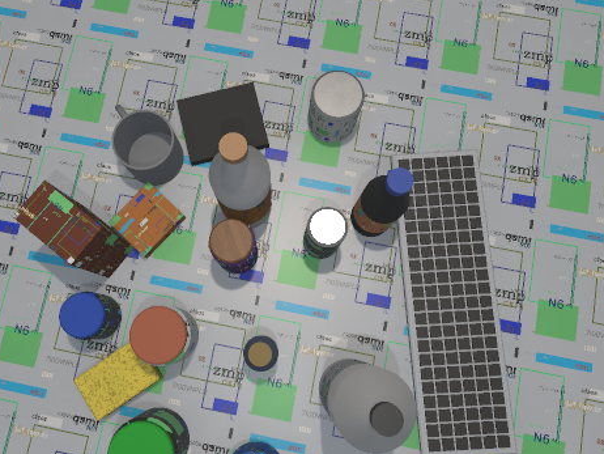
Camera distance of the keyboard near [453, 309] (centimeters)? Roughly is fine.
~91 centimetres
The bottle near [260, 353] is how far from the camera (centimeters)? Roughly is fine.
~79 centimetres
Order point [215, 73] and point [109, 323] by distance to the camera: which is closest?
point [109, 323]
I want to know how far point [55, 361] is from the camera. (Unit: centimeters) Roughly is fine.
~89 centimetres
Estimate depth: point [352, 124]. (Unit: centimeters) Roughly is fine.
~90 centimetres
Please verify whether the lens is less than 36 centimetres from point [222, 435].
no
